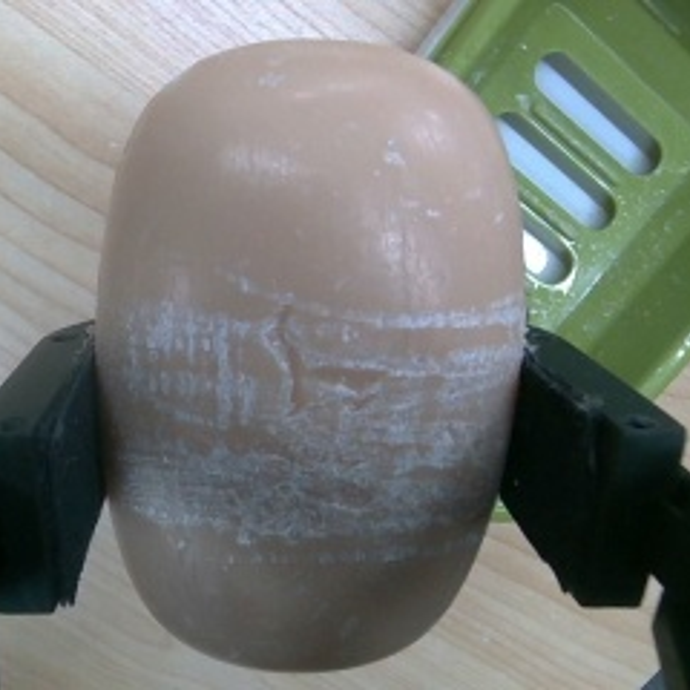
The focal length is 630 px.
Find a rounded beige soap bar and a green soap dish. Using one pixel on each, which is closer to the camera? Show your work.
Rounded beige soap bar: pixel (309, 309), depth ≈ 6.8 cm
Green soap dish: pixel (679, 107), depth ≈ 15.8 cm
Comparison: 6.8 < 15.8
Answer: rounded beige soap bar
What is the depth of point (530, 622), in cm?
20.9
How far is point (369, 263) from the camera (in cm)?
6.7
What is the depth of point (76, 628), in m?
0.198
